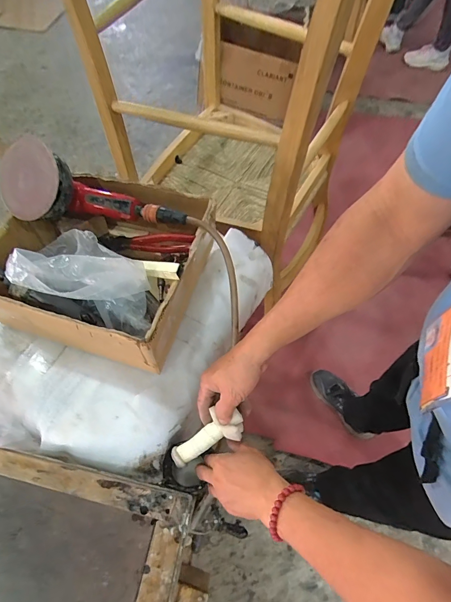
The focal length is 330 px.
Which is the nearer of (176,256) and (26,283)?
(26,283)

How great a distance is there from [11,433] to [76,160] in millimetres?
1793

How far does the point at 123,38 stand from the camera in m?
2.34

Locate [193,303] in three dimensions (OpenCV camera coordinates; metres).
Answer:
(-0.059, 0.009, 0.589)

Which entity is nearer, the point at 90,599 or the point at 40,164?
the point at 90,599

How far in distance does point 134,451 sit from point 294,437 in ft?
2.59

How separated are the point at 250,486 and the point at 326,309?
233 mm

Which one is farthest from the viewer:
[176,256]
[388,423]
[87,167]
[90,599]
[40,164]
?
[87,167]

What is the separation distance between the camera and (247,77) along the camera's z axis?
176.4cm

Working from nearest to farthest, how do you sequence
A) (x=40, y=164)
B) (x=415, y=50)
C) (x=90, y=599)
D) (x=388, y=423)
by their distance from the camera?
(x=90, y=599) → (x=40, y=164) → (x=388, y=423) → (x=415, y=50)

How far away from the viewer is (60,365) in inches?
20.20

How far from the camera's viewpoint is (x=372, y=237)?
373 mm

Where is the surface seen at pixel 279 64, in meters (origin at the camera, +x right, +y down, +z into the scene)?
(0.236, -1.073, 1.725)

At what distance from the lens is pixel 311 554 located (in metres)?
0.31

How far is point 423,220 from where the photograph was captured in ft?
1.13

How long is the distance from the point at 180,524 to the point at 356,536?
0.23 meters

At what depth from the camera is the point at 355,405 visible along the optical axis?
1.03 meters

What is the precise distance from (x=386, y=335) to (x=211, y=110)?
94.4 cm

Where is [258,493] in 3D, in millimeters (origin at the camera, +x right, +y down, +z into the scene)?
(39, 232, 377)

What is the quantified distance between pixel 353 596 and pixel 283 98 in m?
2.00

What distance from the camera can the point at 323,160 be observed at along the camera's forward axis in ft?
3.17

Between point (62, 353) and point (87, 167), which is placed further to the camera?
point (87, 167)

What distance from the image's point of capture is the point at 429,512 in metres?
0.55
